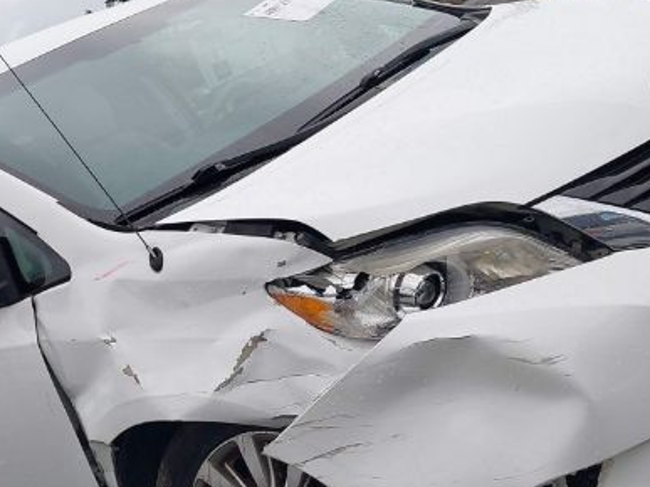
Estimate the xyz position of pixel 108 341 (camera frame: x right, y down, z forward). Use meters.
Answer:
(-0.52, 0.24, 2.65)

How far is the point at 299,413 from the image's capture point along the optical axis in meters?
2.38

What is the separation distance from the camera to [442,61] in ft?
10.7

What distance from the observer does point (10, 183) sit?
2926 millimetres

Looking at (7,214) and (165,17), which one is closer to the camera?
(7,214)

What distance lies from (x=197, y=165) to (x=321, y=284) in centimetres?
65

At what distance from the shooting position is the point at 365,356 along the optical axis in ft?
7.59

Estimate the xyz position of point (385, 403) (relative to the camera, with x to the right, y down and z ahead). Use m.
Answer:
(0.12, 0.33, 2.32)

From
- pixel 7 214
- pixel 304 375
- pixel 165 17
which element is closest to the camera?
pixel 304 375

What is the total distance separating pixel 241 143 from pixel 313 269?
663mm

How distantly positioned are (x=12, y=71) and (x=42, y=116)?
0.85ft

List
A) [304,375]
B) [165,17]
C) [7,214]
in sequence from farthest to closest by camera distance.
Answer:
[165,17]
[7,214]
[304,375]

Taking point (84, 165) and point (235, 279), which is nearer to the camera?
point (235, 279)

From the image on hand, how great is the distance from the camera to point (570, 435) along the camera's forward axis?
2250 millimetres

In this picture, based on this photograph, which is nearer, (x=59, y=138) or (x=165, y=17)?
(x=59, y=138)

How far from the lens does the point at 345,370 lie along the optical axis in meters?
2.35

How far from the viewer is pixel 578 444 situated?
2.25 m

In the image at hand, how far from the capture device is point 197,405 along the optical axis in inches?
98.4

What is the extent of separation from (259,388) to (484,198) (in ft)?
2.07

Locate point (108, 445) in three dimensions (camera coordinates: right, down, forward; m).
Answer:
(-0.54, 0.50, 2.75)

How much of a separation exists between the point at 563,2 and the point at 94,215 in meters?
1.76

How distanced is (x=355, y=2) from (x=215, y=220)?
1.70m

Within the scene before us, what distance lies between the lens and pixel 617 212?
2411mm
